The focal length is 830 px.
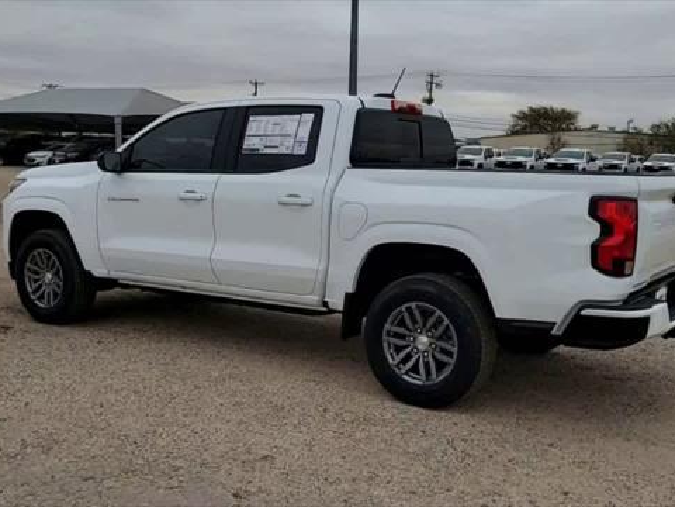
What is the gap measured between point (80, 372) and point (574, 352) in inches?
148

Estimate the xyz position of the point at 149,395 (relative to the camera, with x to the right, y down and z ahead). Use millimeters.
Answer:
(-1154, 868, 5086)

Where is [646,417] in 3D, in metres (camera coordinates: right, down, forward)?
(1.88, 1.00, 5.01)

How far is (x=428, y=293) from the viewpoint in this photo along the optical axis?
191 inches

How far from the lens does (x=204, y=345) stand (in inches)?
252

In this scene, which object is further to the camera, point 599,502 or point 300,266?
point 300,266

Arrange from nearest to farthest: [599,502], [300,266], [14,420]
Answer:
[599,502] < [14,420] < [300,266]

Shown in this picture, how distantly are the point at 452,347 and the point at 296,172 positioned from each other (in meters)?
1.60

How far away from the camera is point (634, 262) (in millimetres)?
4351

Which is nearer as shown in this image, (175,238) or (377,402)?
(377,402)

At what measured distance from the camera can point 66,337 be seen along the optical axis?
256 inches

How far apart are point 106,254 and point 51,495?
3.10 meters

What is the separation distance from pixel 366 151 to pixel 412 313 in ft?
3.99

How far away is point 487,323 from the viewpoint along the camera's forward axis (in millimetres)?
4777

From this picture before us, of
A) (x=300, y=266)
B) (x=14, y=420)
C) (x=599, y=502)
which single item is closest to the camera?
(x=599, y=502)

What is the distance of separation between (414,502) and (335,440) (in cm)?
82

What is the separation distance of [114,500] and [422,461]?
1.51 meters

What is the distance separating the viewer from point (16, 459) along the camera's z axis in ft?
13.3

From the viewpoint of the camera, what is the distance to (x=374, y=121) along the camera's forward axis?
565cm

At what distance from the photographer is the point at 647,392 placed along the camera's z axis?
5.52m

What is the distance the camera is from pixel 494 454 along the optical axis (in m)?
4.33

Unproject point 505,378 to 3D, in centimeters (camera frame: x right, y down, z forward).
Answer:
(118, 88, 580)

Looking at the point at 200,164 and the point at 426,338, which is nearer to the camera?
the point at 426,338
